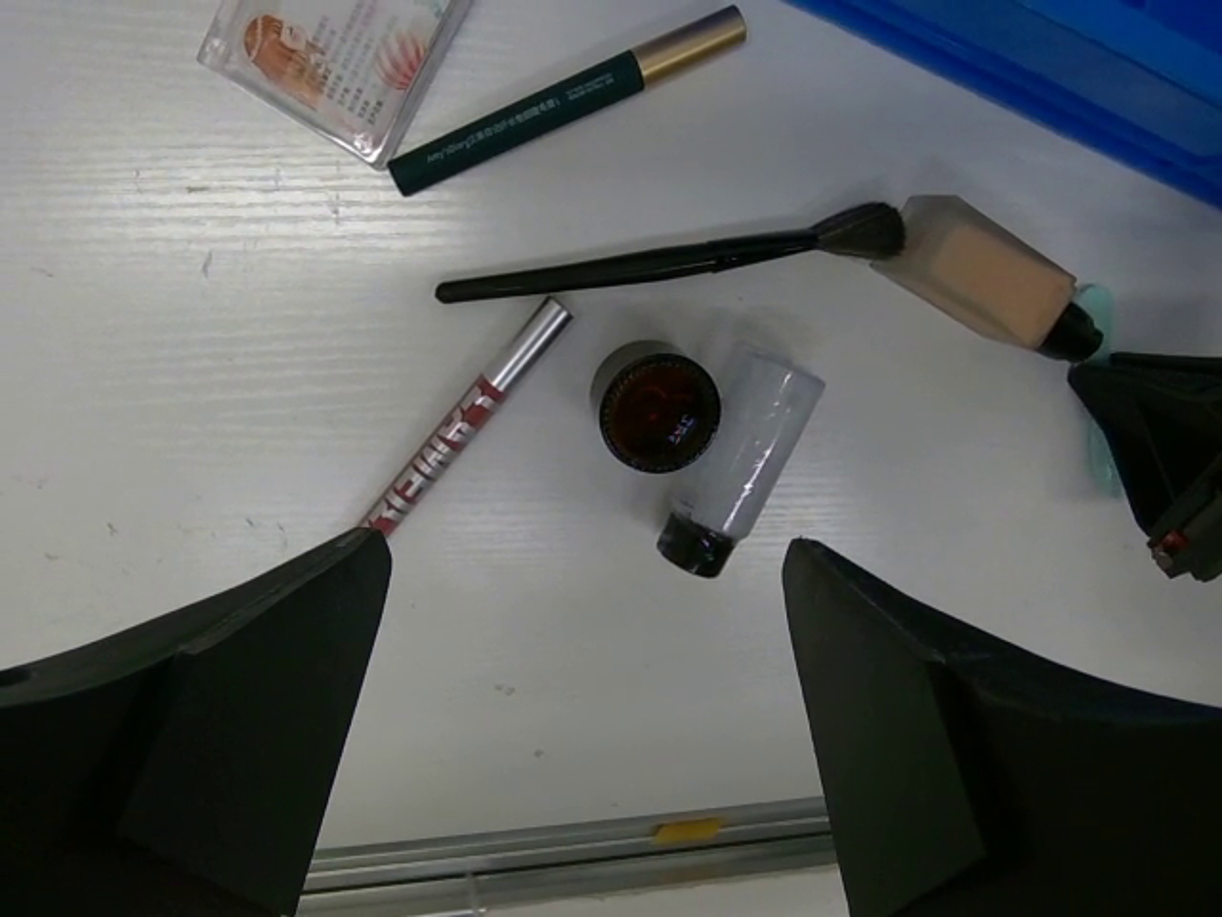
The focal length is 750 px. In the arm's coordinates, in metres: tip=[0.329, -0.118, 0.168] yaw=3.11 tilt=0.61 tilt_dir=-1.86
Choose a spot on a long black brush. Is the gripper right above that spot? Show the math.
Long black brush: pixel (867, 230)
Spot straight below the gripper: (530, 392)
Offset right in the image ≈ 0.125 m
Offset up in the image ≈ 0.062 m
Image right, in the arm's axes = (cos(yaw), sin(yaw)) = (cos(3.11), sin(3.11)) = (-1.000, 0.032)
Image up, in the arm's axes = (-sin(yaw), cos(yaw)) = (-0.032, -1.000)
Move = offset right × image right + offset up × image up = 0.125 × (-1.000, 0.032) + 0.062 × (-0.032, -1.000) = (-0.127, -0.058) m
Goal = tip + move = (0.329, -0.118) + (-0.127, -0.058) = (0.202, -0.176) m
Length of the move = √((-0.127)² + (-0.058)²) = 0.140 m
Lined up (within 0.02 m)? 0.140 ≥ 0.02, so no
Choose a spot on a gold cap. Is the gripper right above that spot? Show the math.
Gold cap: pixel (690, 46)
Spot straight below the gripper: (530, 392)
Offset right in the image ≈ 0.056 m
Offset up in the image ≈ 0.122 m
Image right, in the arm's axes = (cos(yaw), sin(yaw)) = (cos(3.11), sin(3.11)) = (-1.000, 0.032)
Image up, in the arm's axes = (-sin(yaw), cos(yaw)) = (-0.032, -1.000)
Move = offset right × image right + offset up × image up = 0.056 × (-1.000, 0.032) + 0.122 × (-0.032, -1.000) = (-0.060, -0.120) m
Goal = tip + move = (0.329, -0.118) + (-0.060, -0.120) = (0.269, -0.238) m
Length of the move = √((-0.060)² + (-0.120)²) = 0.134 m
Lined up (within 0.02 m)? 0.134 ≥ 0.02, so no
